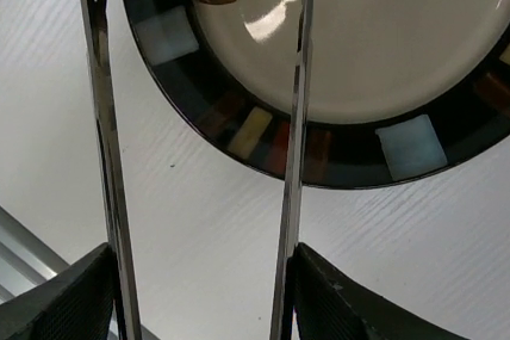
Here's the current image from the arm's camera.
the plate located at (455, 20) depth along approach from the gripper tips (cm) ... 12
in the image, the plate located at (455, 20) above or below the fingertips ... above
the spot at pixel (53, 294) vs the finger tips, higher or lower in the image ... lower
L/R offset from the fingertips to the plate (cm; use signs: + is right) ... 12
